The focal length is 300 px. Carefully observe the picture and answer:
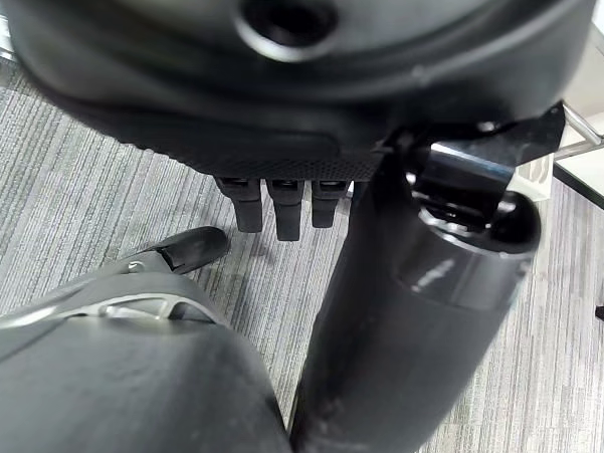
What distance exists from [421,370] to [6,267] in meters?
0.623

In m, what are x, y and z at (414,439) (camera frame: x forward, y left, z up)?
(0.075, -0.029, -0.054)

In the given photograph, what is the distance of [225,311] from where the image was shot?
0.569 metres

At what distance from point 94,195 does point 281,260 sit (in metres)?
0.333

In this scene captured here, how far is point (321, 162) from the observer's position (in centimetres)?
7.3

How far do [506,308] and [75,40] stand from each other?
0.087 metres

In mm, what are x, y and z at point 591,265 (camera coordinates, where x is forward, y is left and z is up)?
(986, -993, -134)

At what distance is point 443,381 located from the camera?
0.065 meters

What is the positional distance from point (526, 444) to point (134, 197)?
114.0cm

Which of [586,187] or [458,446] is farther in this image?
[586,187]

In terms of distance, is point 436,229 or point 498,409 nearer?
point 436,229

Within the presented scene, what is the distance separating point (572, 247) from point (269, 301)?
1023 mm

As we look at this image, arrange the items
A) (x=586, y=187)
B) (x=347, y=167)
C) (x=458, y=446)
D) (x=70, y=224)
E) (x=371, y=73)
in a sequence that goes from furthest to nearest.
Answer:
(x=586, y=187), (x=458, y=446), (x=70, y=224), (x=347, y=167), (x=371, y=73)

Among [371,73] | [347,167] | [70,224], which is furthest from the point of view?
[70,224]

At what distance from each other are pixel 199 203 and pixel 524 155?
564 mm

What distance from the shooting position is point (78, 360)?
3.30 inches

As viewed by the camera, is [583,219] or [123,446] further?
[583,219]

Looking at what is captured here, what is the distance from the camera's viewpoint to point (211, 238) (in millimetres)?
541

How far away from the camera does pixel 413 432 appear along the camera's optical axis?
73 millimetres

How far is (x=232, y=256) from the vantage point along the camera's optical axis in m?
0.584

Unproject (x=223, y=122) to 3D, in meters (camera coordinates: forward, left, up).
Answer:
(0.059, 0.015, 0.020)

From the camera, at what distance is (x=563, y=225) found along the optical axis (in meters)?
0.951

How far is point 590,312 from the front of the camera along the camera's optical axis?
37.52 inches
